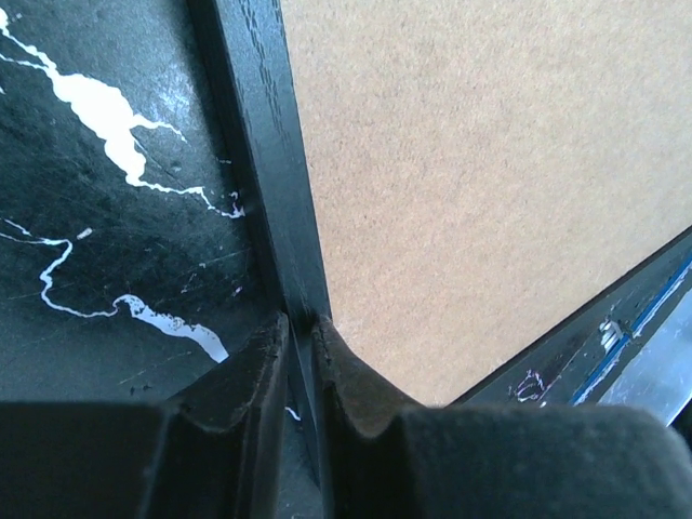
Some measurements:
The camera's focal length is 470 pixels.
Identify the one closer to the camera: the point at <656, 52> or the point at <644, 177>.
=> point at <656, 52>
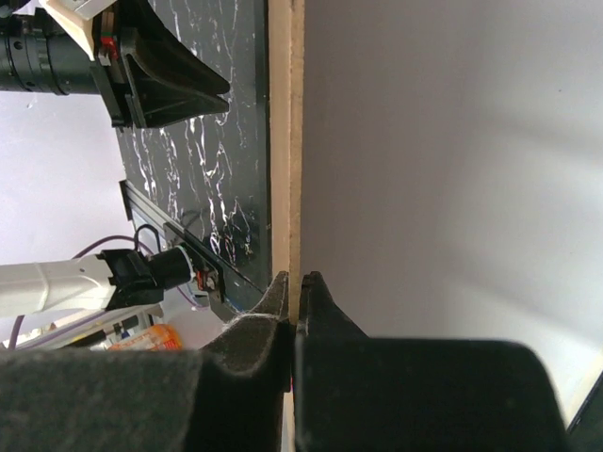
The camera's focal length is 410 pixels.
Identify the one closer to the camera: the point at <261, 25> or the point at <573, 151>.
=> point at <573, 151>
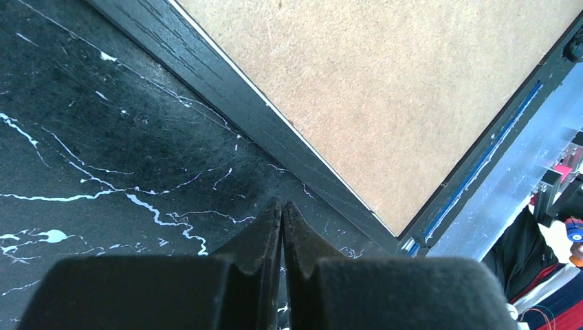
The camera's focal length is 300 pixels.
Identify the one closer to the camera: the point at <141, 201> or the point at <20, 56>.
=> point at <20, 56>
